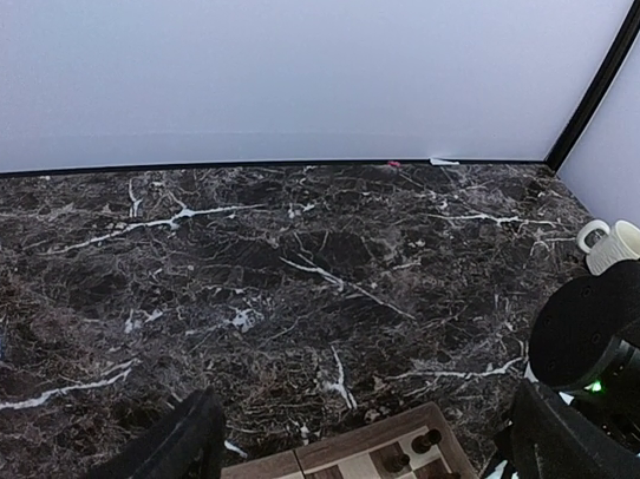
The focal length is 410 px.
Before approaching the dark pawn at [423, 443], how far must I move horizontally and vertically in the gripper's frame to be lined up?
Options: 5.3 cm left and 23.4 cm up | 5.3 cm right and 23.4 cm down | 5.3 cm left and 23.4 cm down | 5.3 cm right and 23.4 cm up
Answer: 5.3 cm right and 23.4 cm down
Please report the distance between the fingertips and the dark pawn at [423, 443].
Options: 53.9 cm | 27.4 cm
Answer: 27.4 cm
